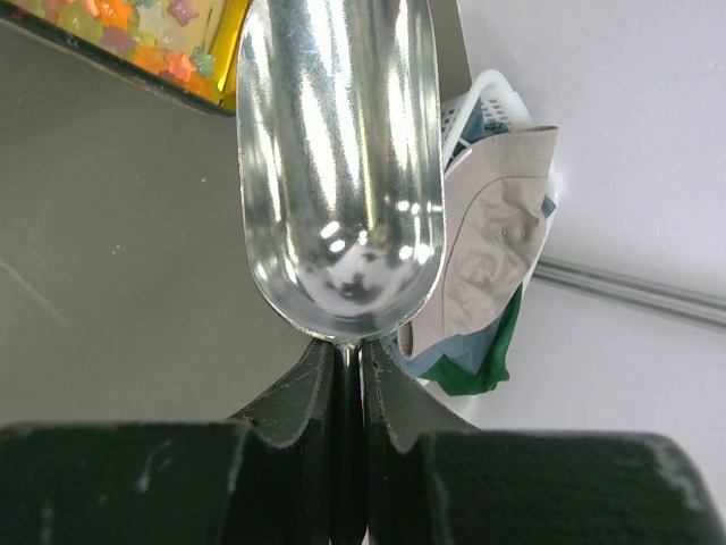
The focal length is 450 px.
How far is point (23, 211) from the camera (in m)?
0.288
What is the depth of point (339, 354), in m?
0.114
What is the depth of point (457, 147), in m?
0.481
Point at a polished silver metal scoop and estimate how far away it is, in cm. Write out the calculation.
Position in the image: (340, 148)
Opposite edges: (239, 174), (442, 167)
Apparent size = sqrt((442 - 239)**2 + (174 - 167)**2) = 203 px
Actual size ~ 5.5 cm
Distance = focal length * actual size / apparent size = 450 * 5.5 / 203 = 12.2 cm
